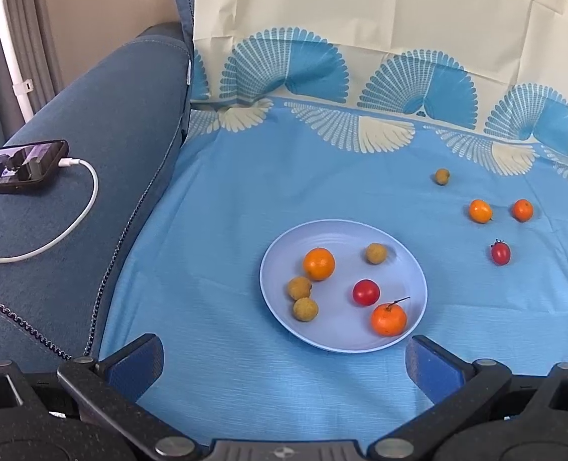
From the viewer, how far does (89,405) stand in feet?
0.22

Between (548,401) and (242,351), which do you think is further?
(242,351)

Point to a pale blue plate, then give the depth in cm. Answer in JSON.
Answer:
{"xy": [403, 271], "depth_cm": 45.1}

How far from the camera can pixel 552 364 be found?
1.172ft

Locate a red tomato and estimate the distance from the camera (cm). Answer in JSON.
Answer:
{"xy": [500, 252], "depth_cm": 47.7}

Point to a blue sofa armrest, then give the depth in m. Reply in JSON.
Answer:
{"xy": [46, 223], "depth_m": 0.300}

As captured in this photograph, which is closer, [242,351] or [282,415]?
[282,415]

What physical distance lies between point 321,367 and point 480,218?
1.187 feet

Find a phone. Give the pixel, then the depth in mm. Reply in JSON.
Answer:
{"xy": [4, 168], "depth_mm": 309}

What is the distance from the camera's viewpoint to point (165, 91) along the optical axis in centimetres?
58.8

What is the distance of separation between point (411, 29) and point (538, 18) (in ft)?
1.05

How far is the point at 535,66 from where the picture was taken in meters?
0.65

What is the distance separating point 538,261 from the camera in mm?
484

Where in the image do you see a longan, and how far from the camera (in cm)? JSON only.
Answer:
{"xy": [442, 175], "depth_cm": 59.9}

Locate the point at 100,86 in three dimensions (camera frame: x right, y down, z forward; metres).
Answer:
(-0.281, -0.224, 0.493)

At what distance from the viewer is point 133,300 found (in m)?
0.39

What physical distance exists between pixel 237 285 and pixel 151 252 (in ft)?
0.38

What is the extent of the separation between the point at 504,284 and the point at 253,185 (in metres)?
0.40

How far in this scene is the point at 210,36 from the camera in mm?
650

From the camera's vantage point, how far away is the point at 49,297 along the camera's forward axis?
11.08 inches

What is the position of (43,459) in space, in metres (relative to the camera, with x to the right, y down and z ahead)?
(-0.044, 0.040, 0.047)

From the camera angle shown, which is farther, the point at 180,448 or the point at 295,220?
the point at 295,220
